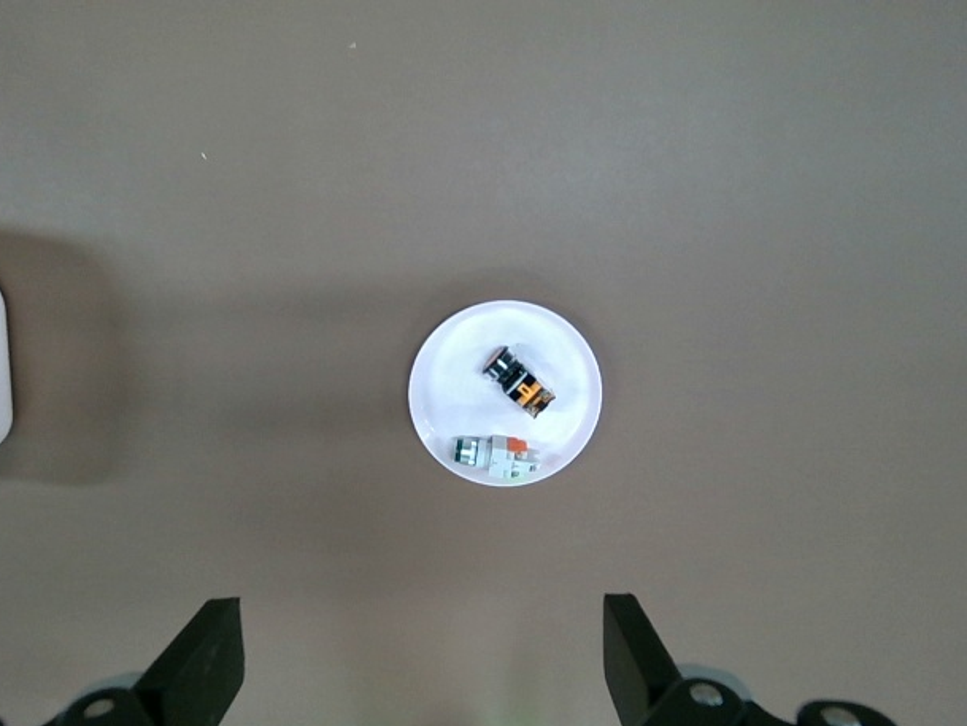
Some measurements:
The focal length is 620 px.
the plate at pixel <453, 401> forward distance from tips along the approach axis:
17.4 in
lateral correction for the plate at pixel <453, 401>:
0.2 in right
